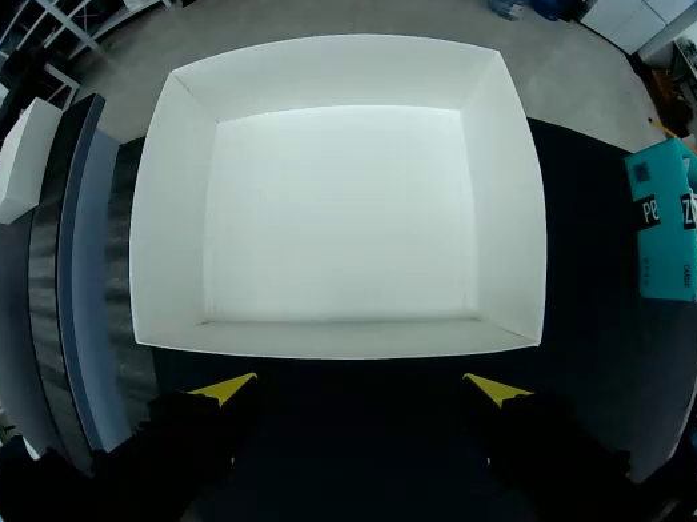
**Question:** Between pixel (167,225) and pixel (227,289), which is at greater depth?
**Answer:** Probably pixel (227,289).

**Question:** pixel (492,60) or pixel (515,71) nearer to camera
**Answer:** Pixel (492,60) is nearer the lens.

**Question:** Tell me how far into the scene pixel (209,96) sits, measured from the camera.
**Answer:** About 29.7 centimetres.

